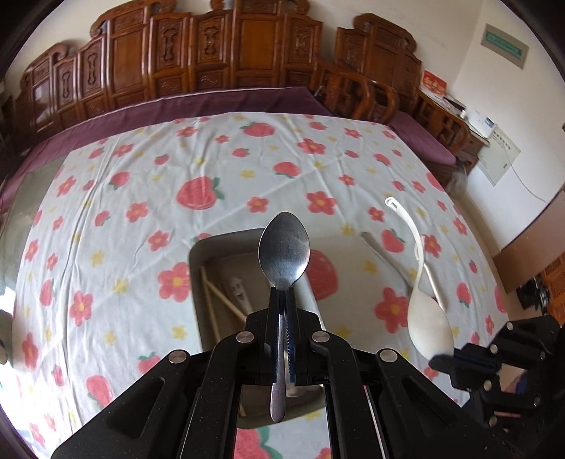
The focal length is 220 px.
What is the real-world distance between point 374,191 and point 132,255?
1.491 ft

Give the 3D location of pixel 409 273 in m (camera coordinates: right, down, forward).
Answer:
(0.212, 0.056, 0.316)

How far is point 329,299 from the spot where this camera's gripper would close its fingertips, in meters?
0.165

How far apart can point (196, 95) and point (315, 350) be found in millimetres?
1154

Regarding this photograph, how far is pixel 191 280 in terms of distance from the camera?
0.680 ft

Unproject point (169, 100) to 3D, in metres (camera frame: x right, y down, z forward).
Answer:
(-0.548, -0.681, 0.791)

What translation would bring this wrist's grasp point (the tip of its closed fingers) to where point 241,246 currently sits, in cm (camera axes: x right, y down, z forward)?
(-5.2, -2.7, 14.2)

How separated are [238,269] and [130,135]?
495 mm

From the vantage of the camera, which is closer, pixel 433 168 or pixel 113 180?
pixel 113 180

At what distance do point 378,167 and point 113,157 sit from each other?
646mm

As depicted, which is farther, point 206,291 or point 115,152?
point 115,152

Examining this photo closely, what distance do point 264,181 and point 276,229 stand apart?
273mm

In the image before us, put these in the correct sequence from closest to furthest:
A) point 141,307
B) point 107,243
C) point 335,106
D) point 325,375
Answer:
point 325,375 → point 141,307 → point 107,243 → point 335,106

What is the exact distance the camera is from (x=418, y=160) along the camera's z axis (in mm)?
553

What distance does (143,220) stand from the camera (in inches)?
11.78

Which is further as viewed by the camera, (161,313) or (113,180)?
(113,180)

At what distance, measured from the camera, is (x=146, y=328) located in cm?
21.7

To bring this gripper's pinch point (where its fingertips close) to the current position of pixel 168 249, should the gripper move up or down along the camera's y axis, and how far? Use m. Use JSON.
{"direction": "up", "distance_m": 0.022}

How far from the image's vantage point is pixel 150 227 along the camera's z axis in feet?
0.968

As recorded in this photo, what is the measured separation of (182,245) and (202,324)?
13.4cm

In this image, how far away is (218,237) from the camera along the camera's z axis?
0.245 metres

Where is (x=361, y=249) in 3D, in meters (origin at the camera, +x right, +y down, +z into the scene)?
(0.126, 0.014, 0.329)

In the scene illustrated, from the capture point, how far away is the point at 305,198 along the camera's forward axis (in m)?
0.369

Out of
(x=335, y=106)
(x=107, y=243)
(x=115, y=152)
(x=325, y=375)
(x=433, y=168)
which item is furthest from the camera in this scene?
(x=433, y=168)

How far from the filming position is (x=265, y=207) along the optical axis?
0.347m

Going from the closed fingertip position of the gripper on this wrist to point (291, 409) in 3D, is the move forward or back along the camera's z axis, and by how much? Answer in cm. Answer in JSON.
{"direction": "forward", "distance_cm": 5.4}

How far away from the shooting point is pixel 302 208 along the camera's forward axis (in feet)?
1.170
